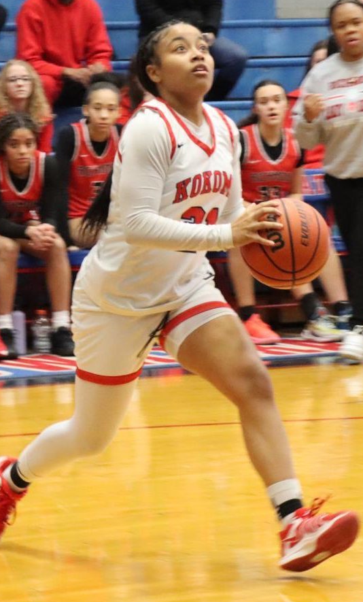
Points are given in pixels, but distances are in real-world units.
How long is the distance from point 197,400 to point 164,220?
194 inches

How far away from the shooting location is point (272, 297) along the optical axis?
15.0 meters

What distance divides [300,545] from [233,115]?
10236mm

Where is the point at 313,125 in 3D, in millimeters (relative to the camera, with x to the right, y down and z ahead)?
(675, -900, 12344)

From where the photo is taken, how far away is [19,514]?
7.72 m

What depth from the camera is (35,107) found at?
14.1m

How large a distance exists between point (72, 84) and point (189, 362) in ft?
30.0

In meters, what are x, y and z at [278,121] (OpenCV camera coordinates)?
(0.57, -1.05, 14.13)

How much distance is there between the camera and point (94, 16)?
16.0 metres

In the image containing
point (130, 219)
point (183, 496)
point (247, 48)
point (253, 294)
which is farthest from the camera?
point (247, 48)

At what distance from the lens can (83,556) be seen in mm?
6842

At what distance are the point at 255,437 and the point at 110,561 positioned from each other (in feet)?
2.09

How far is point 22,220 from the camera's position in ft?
45.2

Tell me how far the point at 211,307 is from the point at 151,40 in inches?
29.1

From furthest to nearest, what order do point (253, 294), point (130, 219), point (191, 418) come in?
point (253, 294) → point (191, 418) → point (130, 219)

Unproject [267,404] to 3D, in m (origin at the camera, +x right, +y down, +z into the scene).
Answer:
(0.23, 0.28, 6.43)

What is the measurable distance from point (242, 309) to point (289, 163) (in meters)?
0.96

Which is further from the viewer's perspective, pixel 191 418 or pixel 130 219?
pixel 191 418

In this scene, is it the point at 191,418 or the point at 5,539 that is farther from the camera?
the point at 191,418

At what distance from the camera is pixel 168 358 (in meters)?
13.1

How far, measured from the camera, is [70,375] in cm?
1226

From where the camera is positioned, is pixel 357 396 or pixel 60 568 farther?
pixel 357 396

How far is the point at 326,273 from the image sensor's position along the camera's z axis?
46.5 feet
